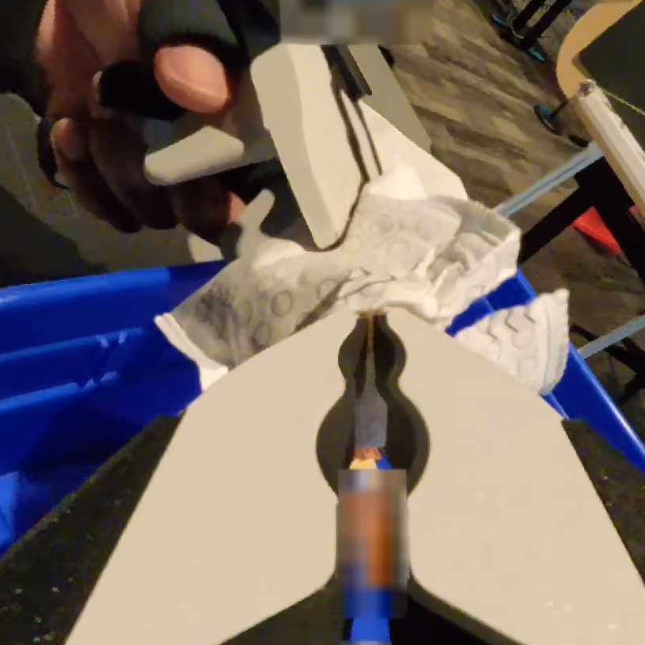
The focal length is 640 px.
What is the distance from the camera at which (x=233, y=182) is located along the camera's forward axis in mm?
234

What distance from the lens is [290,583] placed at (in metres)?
0.07

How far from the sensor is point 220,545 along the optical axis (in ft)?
0.24

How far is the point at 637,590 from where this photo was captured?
6.7 centimetres

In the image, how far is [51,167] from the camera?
26.2 centimetres

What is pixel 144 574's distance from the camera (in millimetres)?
72

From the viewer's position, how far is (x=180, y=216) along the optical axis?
0.794 feet

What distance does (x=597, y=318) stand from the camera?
2822 millimetres
